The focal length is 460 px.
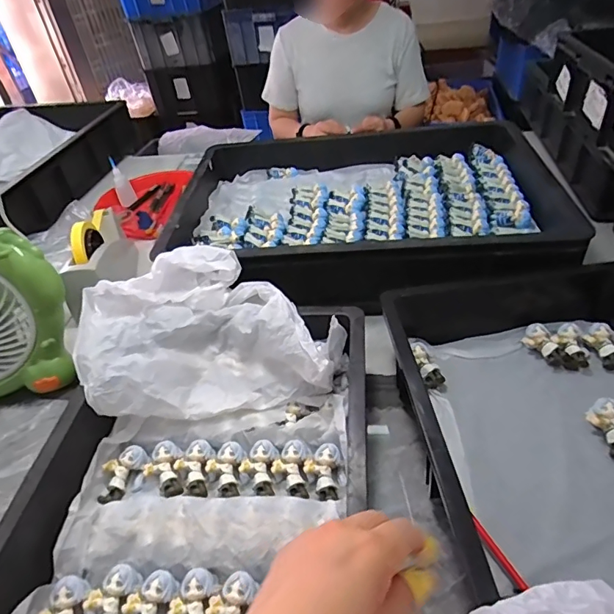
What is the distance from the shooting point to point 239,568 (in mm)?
408

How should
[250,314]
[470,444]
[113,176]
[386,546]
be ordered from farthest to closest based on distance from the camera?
1. [113,176]
2. [250,314]
3. [470,444]
4. [386,546]

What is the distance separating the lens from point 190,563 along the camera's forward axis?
16.33 inches

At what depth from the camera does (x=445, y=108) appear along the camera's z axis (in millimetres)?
1754

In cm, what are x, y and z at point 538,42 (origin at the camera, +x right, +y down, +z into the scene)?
(68.3, -77.8, 137.0)

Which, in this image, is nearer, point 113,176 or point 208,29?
point 113,176

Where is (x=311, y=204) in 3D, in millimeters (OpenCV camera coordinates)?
(7, -172, 779)

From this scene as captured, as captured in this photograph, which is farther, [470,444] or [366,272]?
[366,272]

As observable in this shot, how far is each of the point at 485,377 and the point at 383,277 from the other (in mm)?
197

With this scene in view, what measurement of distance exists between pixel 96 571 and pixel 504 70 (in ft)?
5.950

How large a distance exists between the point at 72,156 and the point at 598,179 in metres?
1.022

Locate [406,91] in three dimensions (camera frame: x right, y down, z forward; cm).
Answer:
(24.5, -53.1, 114.5)

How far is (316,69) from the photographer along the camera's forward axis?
44.67 inches

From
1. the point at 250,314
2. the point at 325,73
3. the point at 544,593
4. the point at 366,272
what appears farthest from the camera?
the point at 325,73

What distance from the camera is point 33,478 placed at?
0.418 meters

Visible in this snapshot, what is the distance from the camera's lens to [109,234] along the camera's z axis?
0.780 metres

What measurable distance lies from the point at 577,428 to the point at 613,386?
2.81 inches

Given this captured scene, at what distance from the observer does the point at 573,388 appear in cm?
52.2

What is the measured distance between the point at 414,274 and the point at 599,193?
32.1cm

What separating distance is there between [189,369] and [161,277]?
0.120m

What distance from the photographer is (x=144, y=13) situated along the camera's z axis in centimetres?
199.3

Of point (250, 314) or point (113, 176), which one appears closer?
point (250, 314)

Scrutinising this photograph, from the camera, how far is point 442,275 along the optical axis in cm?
62.7
